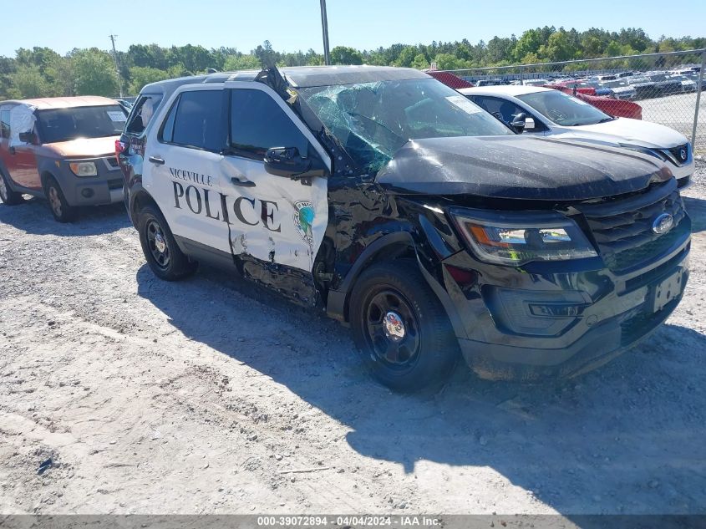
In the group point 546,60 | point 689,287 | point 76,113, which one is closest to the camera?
point 689,287

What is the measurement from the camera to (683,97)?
12.8 metres

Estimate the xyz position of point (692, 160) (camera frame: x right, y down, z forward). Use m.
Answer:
(4.42, -1.35, 7.50)

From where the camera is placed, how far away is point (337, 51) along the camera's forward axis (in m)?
67.4

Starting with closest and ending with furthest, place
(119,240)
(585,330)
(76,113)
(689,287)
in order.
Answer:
(585,330), (689,287), (119,240), (76,113)

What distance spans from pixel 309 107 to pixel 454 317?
1.81 meters

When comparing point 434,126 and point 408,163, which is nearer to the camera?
point 408,163

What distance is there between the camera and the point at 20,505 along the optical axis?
2934mm

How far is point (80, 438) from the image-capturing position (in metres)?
3.45

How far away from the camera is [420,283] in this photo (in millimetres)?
3213

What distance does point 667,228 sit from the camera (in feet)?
10.7

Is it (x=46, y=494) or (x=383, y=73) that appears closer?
(x=46, y=494)

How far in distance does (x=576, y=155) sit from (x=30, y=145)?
361 inches

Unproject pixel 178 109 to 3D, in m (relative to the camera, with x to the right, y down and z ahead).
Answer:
(-1.60, -1.42, 5.28)

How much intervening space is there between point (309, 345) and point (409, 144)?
1.75 metres

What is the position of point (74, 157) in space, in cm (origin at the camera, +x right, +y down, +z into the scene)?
(-427, -164, 883)

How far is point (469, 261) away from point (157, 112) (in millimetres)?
3864

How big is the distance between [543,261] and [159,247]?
4.26 meters

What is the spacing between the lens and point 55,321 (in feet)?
17.2

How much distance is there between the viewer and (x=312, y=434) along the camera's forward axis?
3326mm

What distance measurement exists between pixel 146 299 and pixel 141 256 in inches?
62.6

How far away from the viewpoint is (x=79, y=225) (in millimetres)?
8977

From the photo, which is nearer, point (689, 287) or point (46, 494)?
point (46, 494)
